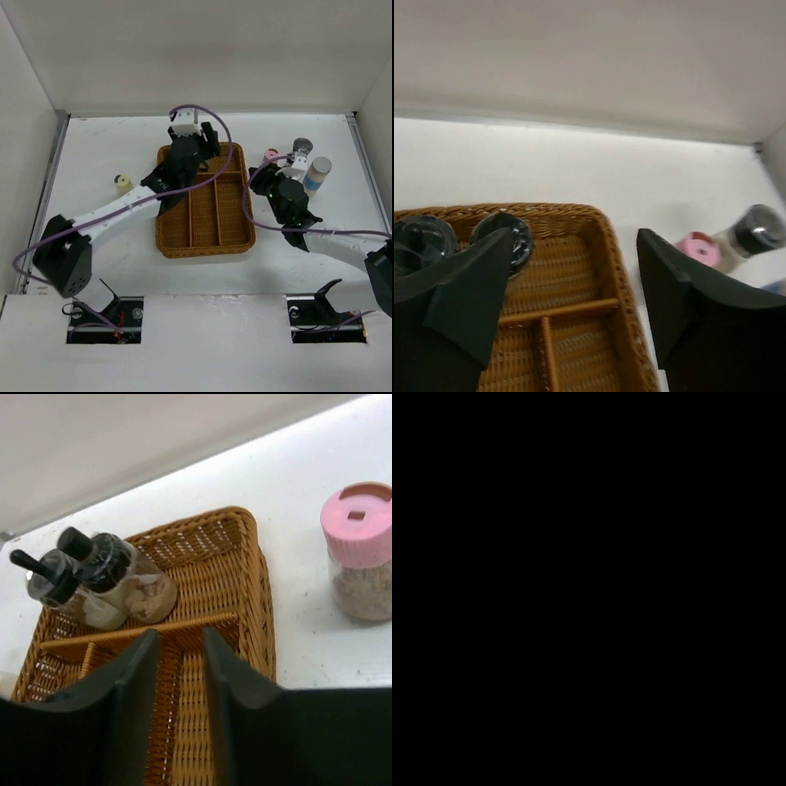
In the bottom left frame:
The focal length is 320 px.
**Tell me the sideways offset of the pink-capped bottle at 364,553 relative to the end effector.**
right 11.5 centimeters

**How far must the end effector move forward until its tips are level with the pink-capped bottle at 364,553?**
6.6 centimeters

